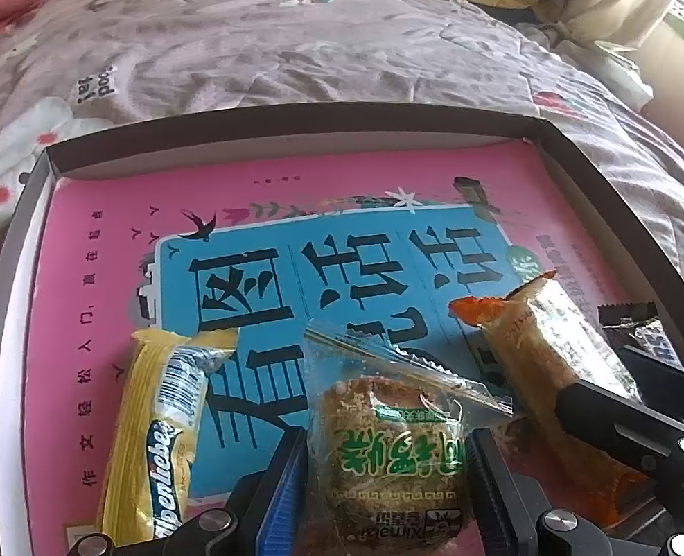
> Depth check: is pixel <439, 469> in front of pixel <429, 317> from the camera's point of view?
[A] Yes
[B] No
A
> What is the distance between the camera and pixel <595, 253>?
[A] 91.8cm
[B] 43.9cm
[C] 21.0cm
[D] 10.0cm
C
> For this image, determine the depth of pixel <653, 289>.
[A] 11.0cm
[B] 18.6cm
B
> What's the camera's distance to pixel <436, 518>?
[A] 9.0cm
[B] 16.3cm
A
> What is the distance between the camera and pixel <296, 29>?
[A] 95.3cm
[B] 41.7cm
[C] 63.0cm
B
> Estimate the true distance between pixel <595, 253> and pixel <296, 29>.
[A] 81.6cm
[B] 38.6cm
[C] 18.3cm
B
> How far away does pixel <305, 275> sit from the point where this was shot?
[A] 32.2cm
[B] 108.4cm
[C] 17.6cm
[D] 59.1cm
C
